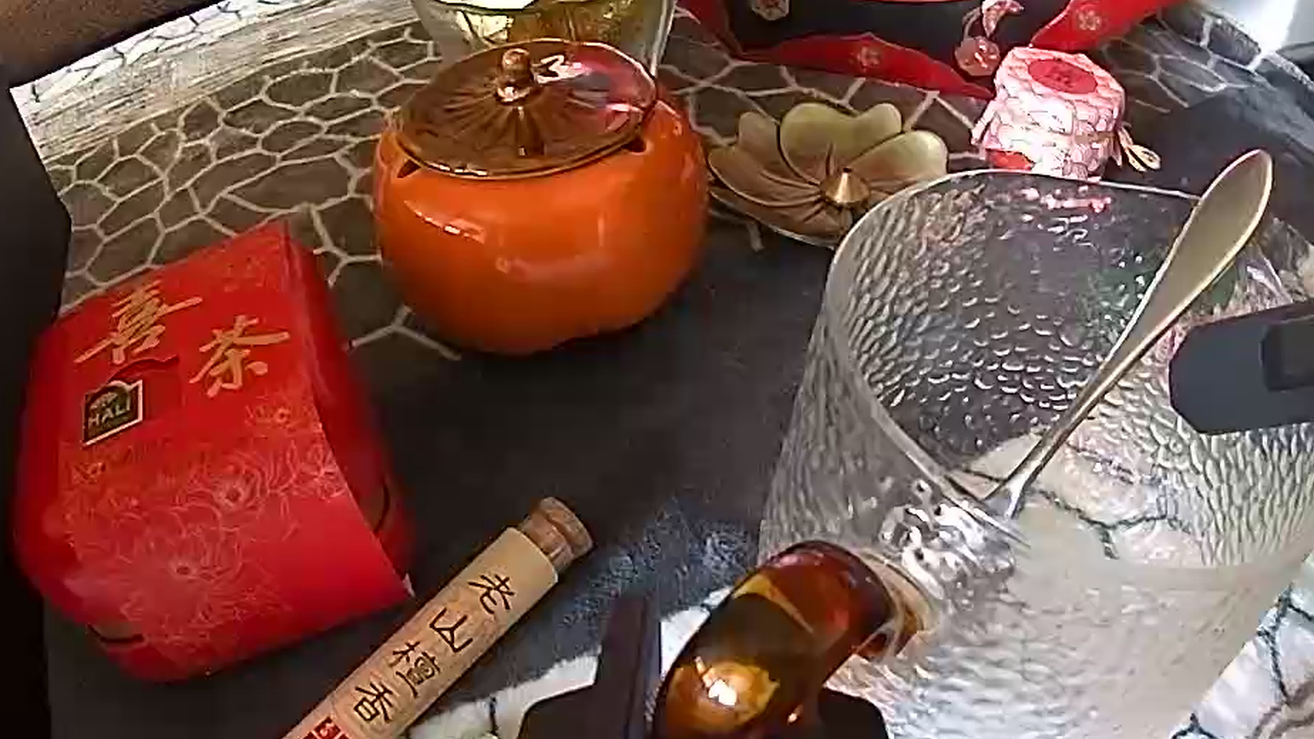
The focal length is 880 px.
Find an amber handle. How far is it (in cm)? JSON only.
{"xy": [763, 661], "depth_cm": 9.5}
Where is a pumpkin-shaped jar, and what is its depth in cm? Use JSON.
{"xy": [543, 227], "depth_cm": 19.2}
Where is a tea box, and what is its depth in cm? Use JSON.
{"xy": [201, 447], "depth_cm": 13.6}
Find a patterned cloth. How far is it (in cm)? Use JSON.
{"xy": [215, 106], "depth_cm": 34.1}
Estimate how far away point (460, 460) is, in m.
0.212
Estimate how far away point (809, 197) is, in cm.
26.8
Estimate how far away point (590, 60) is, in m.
0.213
